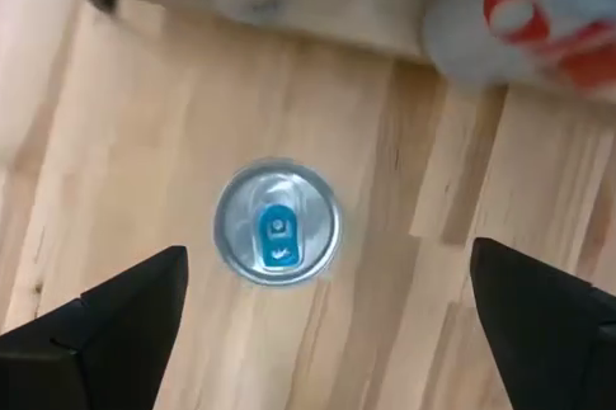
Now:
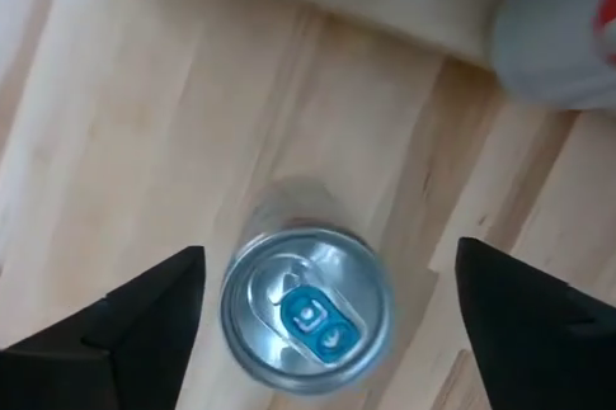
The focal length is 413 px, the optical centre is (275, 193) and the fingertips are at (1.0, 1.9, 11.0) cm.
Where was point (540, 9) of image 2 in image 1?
[453, 13]
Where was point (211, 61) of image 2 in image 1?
[209, 86]
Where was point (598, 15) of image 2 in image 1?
[484, 10]
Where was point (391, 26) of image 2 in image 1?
[349, 39]
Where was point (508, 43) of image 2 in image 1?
[436, 40]
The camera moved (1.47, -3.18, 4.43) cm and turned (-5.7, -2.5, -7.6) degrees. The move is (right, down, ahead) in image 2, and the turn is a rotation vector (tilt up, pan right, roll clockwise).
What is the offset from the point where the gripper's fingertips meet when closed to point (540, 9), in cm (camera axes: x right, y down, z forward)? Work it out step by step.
Same point in image 1: (453, 13)
Lens distortion: small
Corrected for the turn = (453, 13) rotated by (5.7, 2.5, 7.6) degrees = (511, -14)
Parallax in x = 511 - 540 = -29 px
Pixels from centre = 511 - 275 = 236 px
Depth = (focal length · move right - pixels from centre · move ahead) / parallax = (413 · 1.47 - 236 · 4.43) / (-29) = (607.11 - 1045.48) / (-29) = -438.37 / (-29) = 15.1 cm
Right of the camera ≈ 9.9 cm
Down from the camera ≈ -6.8 cm
From the fingertips = (right, down, depth) - fingertips = (9.9, -6.8, 15.1) - (1.0, 1.9, 11.0) = (8.9, -8.7, 4.1) cm
Between the fingers? no
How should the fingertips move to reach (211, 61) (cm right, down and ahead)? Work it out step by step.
Same point in image 1: (209, 86)
Lens distortion: small
Corrected for the turn = (209, 86) rotated by (5.7, 2.5, 7.6) degrees = (243, 35)
Parallax in x = 243 - 211 = 32 px
Pixels from centre = 243 - 275 = -32 px
Depth = (focal length · move right - pixels from centre · move ahead) / parallax = (413 · 1.47 - (-32) · 4.43) / 32 = (607.11 - (-141.76)) / 32 = 748.87 / 32 = 23.4 cm
Right of the camera = (x - centre x) · depth / focal length = (211 - 275) · 23.4 / 413 = -3.6 cm
Down from the camera = (y - centre y) · depth / focal length = (61 - 193) · 23.4 / 413 = -7.5 cm
From the fingertips = (right, down, depth) - fingertips = (-3.6, -7.5, 23.4) - (1.0, 1.9, 11.0) = (-4.6, -9.4, 12.4) cm
Between the fingers? no
